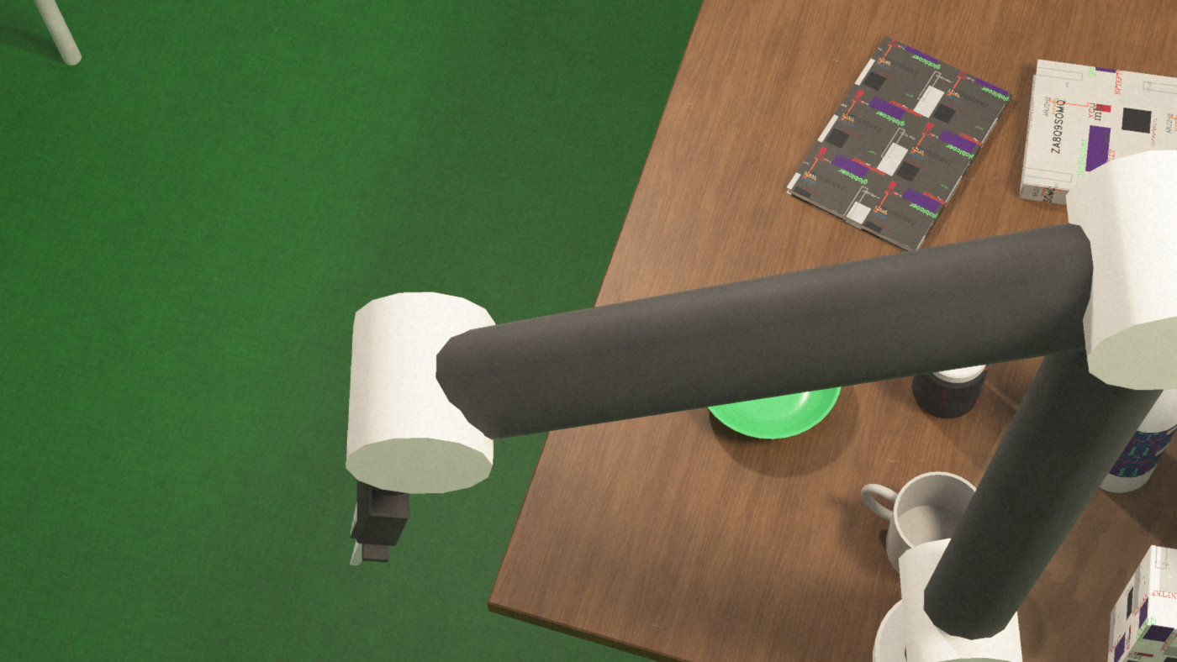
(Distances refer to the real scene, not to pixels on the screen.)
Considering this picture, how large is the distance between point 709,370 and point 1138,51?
1.133 metres

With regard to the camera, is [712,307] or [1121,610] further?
[1121,610]

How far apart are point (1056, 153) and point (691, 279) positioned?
0.415 m

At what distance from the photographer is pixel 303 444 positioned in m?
2.757

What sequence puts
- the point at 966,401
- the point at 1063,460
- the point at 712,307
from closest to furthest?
the point at 712,307 < the point at 1063,460 < the point at 966,401

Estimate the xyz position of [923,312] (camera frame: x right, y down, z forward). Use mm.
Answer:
(204, -11, 1190)

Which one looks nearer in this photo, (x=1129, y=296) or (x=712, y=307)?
(x=1129, y=296)

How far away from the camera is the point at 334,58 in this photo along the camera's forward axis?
3051 mm

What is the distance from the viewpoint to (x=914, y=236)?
2080 mm

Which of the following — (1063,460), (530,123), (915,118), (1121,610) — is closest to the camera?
(1063,460)

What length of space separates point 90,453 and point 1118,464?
4.924ft

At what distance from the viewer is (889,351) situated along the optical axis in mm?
1205

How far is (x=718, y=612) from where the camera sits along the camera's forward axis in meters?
1.917

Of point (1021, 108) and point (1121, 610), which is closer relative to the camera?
point (1121, 610)

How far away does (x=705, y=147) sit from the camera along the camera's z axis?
2.157 m

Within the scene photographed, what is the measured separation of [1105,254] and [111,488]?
1.889 meters

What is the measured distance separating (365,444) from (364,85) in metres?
1.785

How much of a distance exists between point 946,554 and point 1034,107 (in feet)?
2.240

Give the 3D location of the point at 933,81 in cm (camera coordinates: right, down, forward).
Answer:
(38.3, -27.8, 216.7)

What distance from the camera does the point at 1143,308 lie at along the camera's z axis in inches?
43.82

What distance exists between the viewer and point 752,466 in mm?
1984

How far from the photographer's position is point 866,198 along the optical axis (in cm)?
210.4

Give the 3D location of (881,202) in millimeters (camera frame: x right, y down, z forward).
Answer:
(315, -138, 2101)
